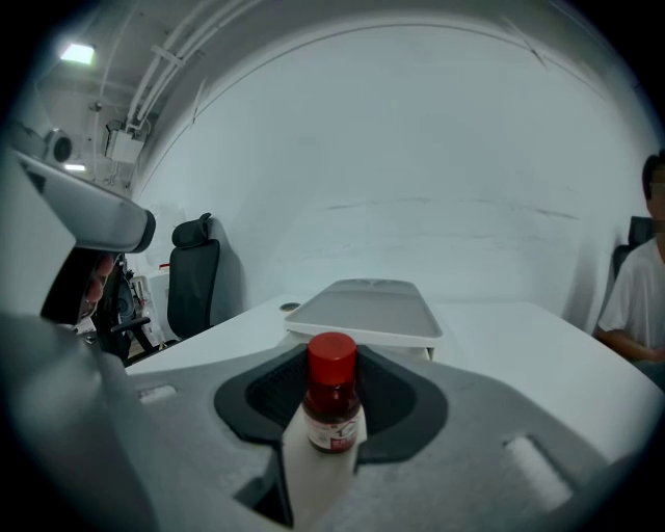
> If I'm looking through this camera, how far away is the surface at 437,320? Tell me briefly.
12.9 inches.
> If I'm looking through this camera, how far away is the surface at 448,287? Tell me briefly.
16.7 inches.
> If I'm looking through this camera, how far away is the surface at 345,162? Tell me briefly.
18.5 inches.
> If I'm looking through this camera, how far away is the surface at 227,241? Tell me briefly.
27.5 inches.
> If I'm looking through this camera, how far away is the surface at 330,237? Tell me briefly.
20.7 inches.
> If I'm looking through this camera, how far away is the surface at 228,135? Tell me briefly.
24.6 inches.
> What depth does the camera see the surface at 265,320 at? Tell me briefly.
Around 15.0 inches.
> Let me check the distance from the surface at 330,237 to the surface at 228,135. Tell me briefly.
Looks like 33.9 inches.
